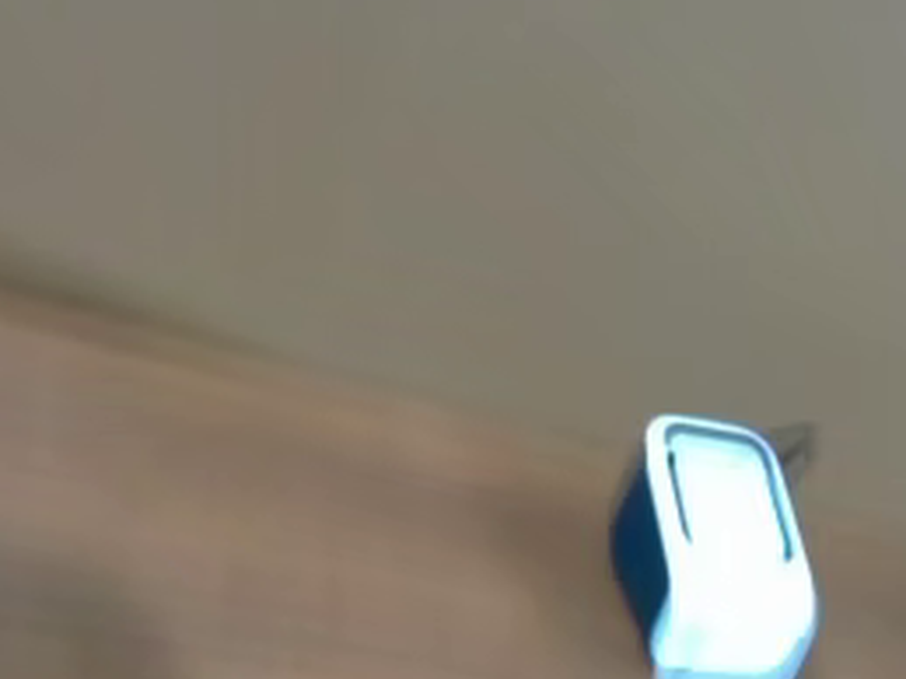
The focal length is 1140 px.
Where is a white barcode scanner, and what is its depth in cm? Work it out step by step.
Location: (708, 547)
Edge pixels: (620, 581), (796, 535)
Size in pixels = √((796 − 620)² + (581 − 535)²) = 182 px
Physical size ≈ 9.9 cm
Distance from the camera = focal length × physical size / size in pixels = 1140 × 9.9 / 182 = 62.0 cm
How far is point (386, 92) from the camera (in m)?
0.612
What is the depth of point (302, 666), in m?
0.520
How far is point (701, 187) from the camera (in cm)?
65.4
